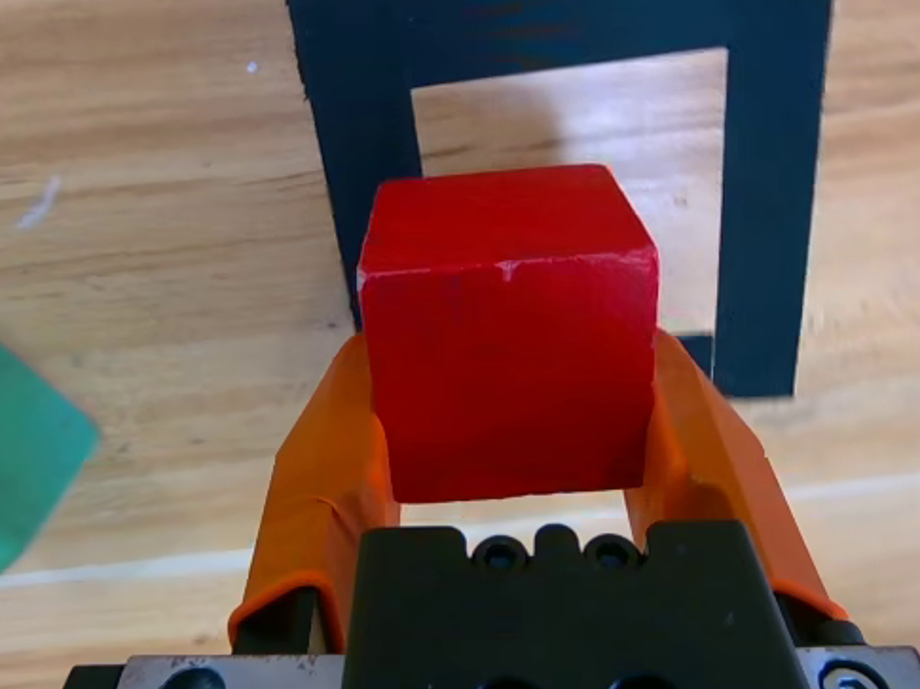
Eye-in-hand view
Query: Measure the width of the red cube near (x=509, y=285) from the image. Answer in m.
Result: 0.040 m
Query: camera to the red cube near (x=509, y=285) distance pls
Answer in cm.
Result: 10.2 cm
